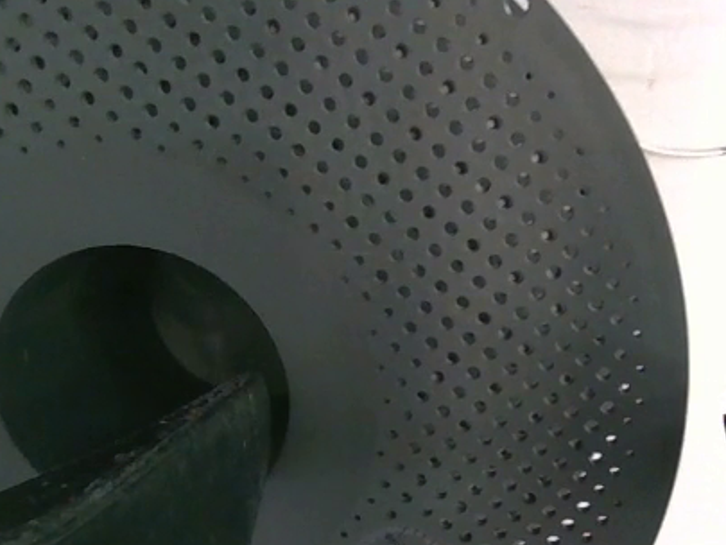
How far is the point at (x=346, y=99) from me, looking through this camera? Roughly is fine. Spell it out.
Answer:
One hundred twenty-seven millimetres.
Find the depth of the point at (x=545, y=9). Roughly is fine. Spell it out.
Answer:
One hundred seventeen millimetres.
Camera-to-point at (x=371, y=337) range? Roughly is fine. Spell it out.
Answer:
One hundred thirty-six millimetres.
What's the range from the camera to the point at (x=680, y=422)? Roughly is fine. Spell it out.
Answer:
One hundred twenty-nine millimetres.
